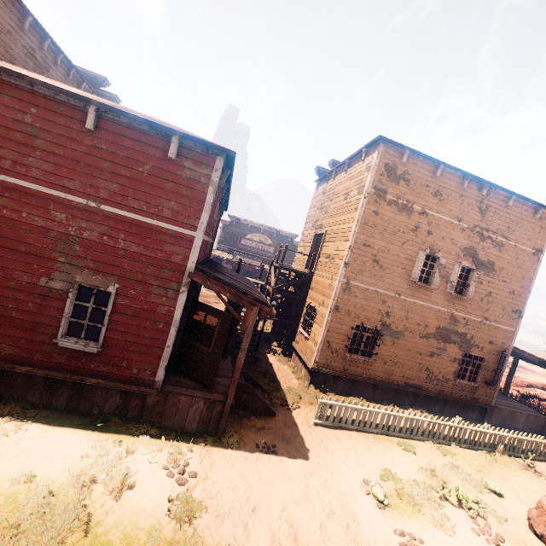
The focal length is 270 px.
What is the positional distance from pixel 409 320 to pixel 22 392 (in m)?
13.7

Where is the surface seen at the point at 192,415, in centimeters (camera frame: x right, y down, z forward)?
(-210, 373, 712)

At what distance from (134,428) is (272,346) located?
10.2 meters

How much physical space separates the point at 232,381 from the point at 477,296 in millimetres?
12558

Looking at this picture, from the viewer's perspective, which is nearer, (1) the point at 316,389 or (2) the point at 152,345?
(2) the point at 152,345

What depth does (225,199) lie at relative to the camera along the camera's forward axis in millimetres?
12070

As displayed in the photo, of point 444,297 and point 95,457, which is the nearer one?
point 95,457

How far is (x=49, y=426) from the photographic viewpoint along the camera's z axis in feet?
20.0

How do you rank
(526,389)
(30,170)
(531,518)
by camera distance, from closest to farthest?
(30,170) < (531,518) < (526,389)

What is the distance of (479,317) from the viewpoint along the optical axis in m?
13.3

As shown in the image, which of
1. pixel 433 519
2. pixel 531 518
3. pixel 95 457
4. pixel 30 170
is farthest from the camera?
pixel 531 518

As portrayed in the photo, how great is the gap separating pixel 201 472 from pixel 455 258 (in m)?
13.2

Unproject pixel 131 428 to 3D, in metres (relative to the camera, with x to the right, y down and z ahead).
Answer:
(-3.46, 3.82, 6.69)

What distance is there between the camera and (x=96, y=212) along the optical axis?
6.26 meters

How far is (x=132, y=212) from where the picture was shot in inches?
252

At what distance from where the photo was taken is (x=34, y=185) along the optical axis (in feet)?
19.6

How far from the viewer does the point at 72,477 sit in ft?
16.3

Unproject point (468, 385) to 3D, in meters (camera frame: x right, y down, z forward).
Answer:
(9.73, 5.57, 13.56)

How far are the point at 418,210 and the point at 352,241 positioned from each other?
3410mm

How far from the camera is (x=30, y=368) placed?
6238 millimetres

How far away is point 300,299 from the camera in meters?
14.9

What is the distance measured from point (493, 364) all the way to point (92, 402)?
17093 mm

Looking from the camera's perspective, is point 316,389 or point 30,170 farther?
point 316,389
